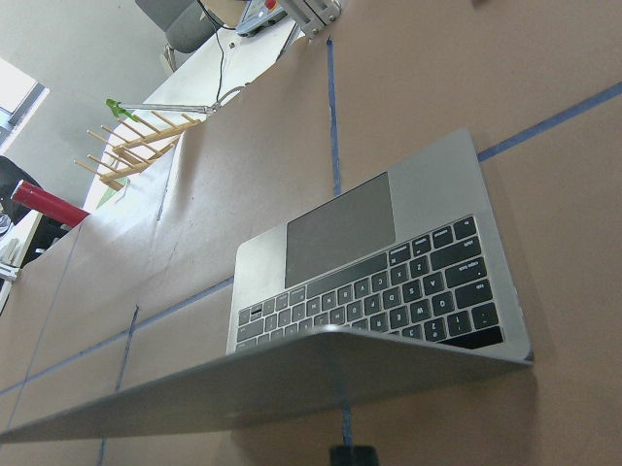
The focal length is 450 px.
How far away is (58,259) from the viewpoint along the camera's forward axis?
1131mm

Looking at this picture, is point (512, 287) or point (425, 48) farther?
point (425, 48)

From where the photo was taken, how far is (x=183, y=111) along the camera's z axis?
3.929ft

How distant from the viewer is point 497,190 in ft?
1.178

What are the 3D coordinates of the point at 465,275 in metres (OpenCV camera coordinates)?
(0.114, 0.033, 0.336)

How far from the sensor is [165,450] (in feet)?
1.624

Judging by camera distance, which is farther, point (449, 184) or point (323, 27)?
point (323, 27)

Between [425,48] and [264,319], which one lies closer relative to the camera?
[264,319]

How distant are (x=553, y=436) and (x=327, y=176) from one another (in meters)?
0.343

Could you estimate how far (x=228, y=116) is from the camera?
2.620 ft

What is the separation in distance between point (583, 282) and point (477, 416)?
11.0 centimetres

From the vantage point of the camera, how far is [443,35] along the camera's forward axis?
0.494 meters

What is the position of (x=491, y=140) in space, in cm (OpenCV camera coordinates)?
(15.4, -7.8, 38.6)

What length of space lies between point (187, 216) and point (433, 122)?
1.441ft

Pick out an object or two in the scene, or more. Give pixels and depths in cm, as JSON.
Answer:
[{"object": "keyboard", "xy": [389, 282], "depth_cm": 38.2}]

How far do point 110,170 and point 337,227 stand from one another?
0.980m

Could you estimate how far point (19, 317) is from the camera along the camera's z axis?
1131 mm

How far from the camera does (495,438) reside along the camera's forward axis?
28.0cm
